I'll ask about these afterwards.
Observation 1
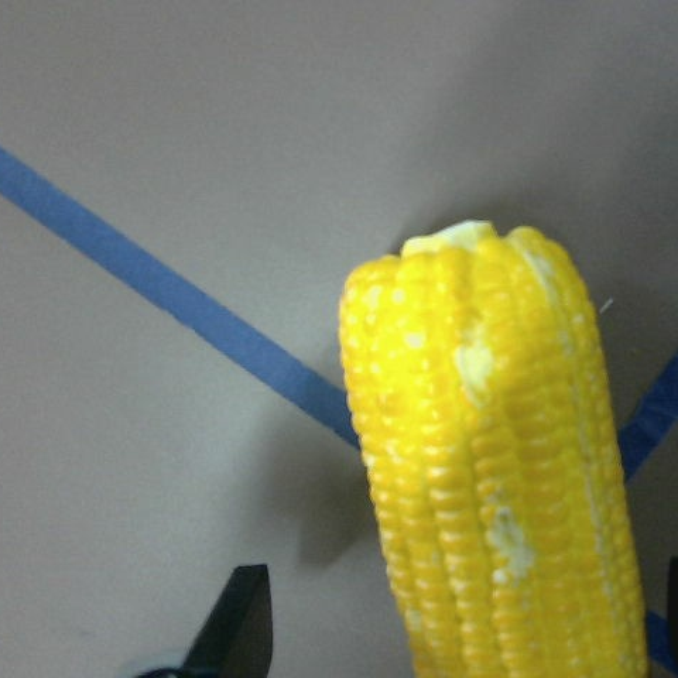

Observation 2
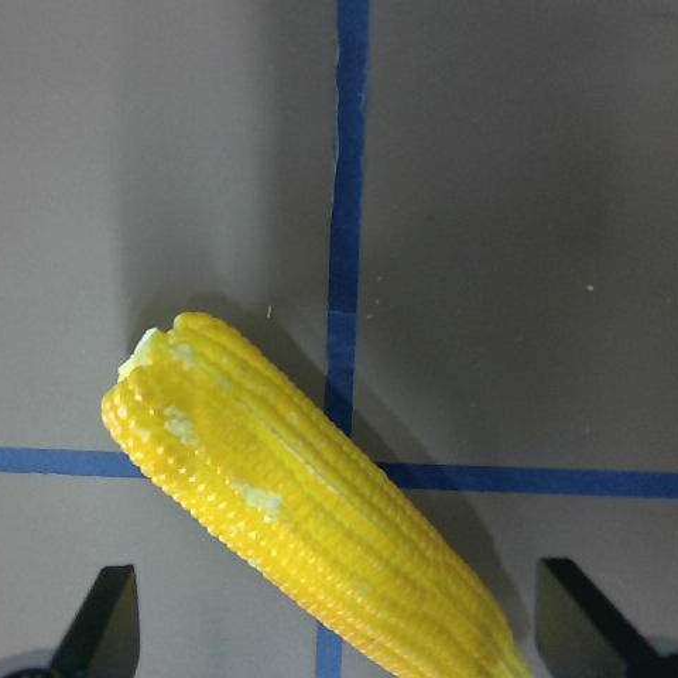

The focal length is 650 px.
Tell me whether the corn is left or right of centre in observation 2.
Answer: Left.
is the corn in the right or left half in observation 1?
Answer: Right.
